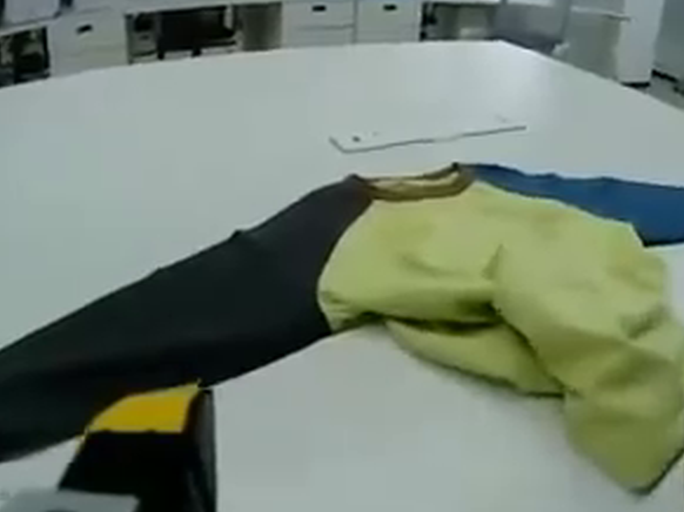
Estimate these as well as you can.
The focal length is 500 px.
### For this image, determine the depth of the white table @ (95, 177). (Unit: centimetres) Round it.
53 cm.

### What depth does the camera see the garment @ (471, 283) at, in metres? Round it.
0.33 m.

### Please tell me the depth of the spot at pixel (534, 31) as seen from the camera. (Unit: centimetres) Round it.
256 cm.

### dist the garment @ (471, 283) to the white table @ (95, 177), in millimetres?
442 mm.

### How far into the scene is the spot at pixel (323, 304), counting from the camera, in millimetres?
345 mm.

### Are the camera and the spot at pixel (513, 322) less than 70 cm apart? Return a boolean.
True

